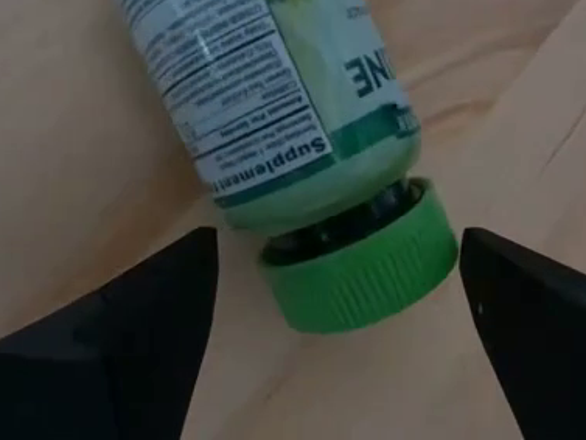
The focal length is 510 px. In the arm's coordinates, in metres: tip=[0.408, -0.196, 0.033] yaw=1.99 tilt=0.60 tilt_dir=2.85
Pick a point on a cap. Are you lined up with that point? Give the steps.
Cap: at (362, 258)
Going straight down, the gripper lands at: (346, 252)
Gap right in the image ≈ -0.002 m
Gap up in the image ≈ 0.000 m
Image right, in the arm's axes = (cos(yaw), sin(yaw)) = (cos(1.99), sin(1.99)) = (-0.407, 0.913)
Image up, in the arm's axes = (-sin(yaw), cos(yaw)) = (-0.913, -0.407)
Move = gap right * image right + gap up * image up = -0.002 * (-0.407, 0.913) + 0.000 * (-0.913, -0.407) = (0.001, -0.002) m
Target = tip + move = (0.408, -0.196) + (0.001, -0.002) = (0.409, -0.198) m
Length of the move = sqrt(0.001^2 + (-0.002)^2) = 0.002 m
Lined up (within 0.02 m)? 0.002 < 0.02, so yes
